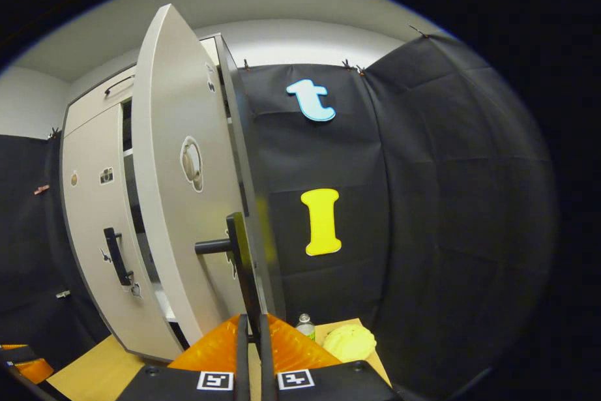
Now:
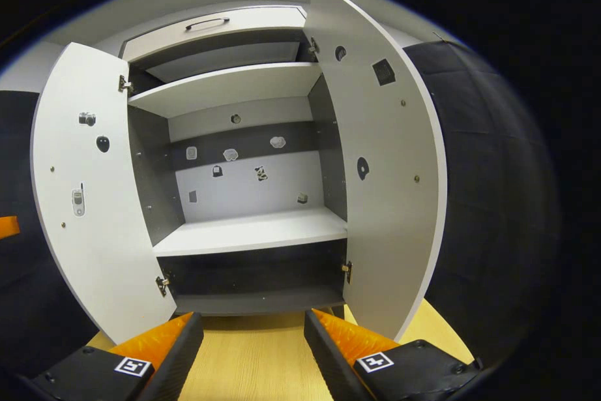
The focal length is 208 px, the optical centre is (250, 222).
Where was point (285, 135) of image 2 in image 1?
hidden
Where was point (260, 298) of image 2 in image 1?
hidden
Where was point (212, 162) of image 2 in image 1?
hidden
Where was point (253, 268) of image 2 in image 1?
hidden
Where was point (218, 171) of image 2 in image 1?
hidden
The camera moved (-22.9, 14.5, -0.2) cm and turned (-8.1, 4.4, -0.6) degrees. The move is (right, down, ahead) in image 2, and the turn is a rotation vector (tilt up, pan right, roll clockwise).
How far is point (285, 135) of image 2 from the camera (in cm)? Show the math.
Same point in image 1: hidden, so can't triangulate
Depth ≈ 62.6 cm
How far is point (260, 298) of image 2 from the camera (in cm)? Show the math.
Same point in image 1: hidden, so can't triangulate
Depth ≈ 55.8 cm
